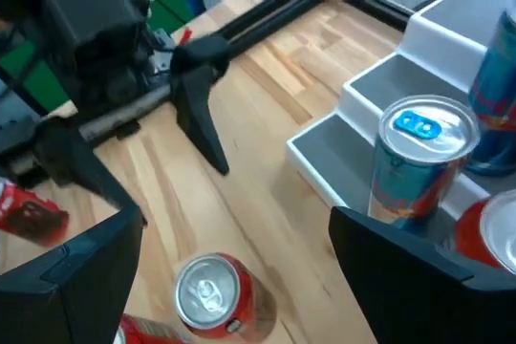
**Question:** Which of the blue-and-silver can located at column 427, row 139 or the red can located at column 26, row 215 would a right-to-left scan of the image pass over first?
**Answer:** the blue-and-silver can

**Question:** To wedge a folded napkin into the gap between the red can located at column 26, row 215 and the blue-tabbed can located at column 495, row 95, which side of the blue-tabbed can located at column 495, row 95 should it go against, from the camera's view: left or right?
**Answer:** left

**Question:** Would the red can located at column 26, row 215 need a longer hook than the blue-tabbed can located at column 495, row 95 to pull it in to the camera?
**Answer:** yes

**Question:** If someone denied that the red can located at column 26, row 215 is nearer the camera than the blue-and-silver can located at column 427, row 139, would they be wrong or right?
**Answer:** right

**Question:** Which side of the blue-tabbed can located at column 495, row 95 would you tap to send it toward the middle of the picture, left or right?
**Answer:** right

